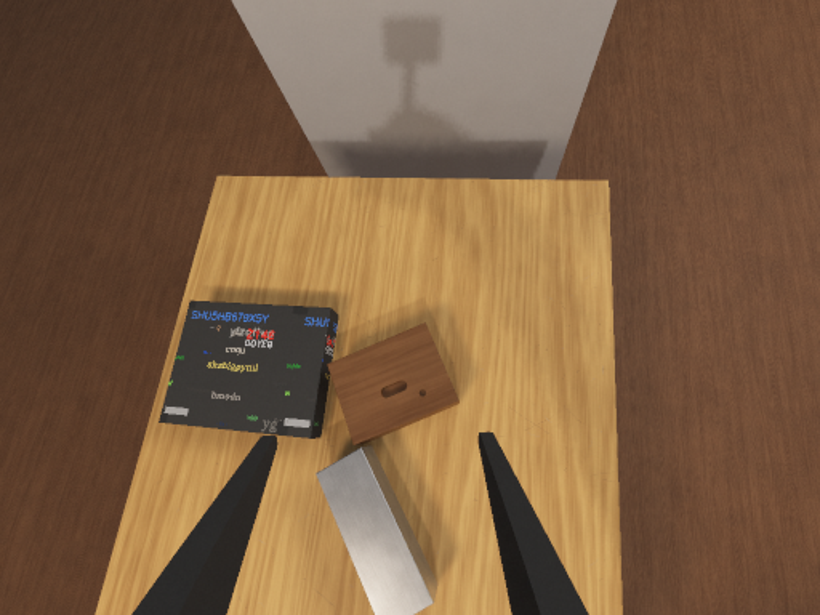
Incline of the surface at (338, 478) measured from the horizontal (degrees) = 0°
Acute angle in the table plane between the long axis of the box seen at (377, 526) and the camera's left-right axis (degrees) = 61°
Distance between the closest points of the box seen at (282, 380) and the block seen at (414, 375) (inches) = 0.4 inches
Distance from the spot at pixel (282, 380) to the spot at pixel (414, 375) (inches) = 5.5 inches
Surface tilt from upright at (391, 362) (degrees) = 90°
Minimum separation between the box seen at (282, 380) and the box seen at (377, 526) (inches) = 1.3 inches
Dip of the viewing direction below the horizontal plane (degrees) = 71°
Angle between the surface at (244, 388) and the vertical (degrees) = 90°
